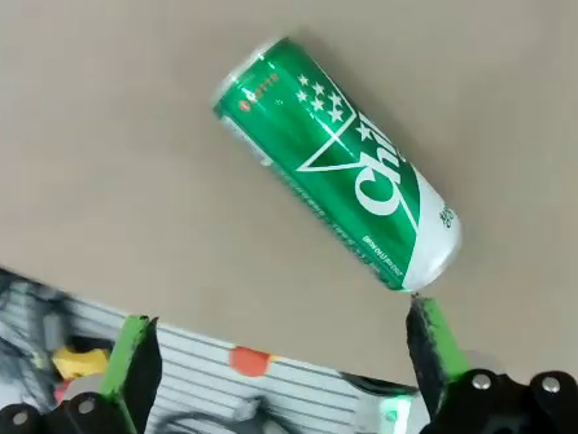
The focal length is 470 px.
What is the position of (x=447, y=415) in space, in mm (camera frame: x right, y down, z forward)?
(34, 43, 91)

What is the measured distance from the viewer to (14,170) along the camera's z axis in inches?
12.85

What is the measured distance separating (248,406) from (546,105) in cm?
52.4

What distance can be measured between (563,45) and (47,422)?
0.246 meters

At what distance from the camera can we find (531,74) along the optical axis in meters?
0.198

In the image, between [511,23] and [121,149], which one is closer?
[511,23]

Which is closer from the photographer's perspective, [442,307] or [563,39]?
[563,39]

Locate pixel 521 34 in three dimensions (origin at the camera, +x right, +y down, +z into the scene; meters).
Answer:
(0.110, -0.085, 0.190)

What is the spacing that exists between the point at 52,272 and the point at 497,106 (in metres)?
0.364

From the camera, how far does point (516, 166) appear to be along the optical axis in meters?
0.223

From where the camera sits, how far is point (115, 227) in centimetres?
32.1

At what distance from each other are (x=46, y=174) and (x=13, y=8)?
0.125m

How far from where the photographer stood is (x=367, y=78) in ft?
0.732

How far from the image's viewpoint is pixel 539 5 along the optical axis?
18.1 cm

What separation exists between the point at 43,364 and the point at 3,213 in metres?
0.397

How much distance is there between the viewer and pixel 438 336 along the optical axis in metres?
0.121

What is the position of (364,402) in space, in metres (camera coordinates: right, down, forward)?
(0.092, 0.227, 0.538)

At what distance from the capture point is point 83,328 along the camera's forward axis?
0.632 metres

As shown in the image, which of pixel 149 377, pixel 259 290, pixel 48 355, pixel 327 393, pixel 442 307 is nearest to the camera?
pixel 149 377

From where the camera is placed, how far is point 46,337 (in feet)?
1.976

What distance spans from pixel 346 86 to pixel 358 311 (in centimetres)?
14.6

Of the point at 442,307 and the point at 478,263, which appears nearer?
the point at 478,263

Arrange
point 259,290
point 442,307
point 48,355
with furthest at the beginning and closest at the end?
1. point 48,355
2. point 259,290
3. point 442,307
